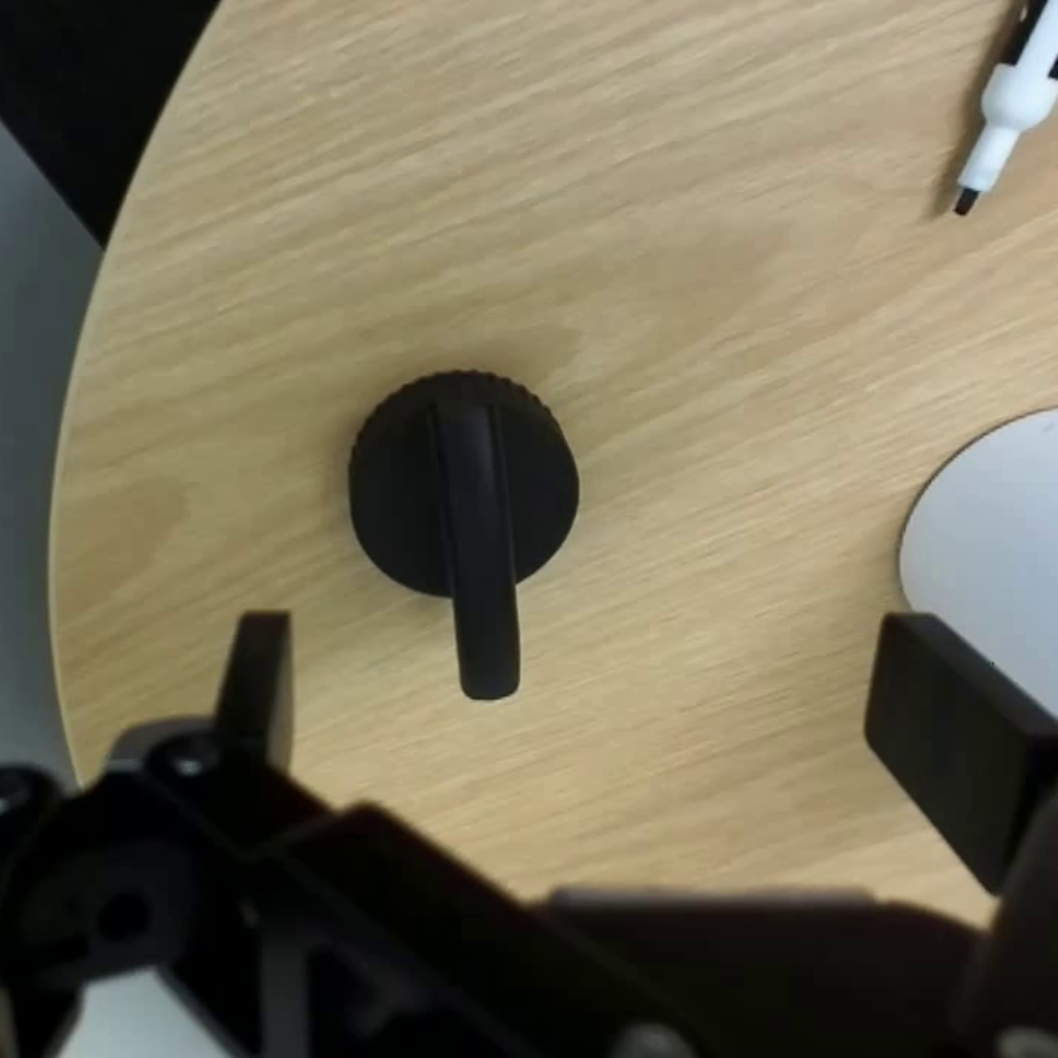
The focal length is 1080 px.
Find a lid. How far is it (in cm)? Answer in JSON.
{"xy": [396, 491], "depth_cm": 31.4}
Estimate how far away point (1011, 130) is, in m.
0.280
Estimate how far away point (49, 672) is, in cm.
52.1
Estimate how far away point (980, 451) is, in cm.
33.4
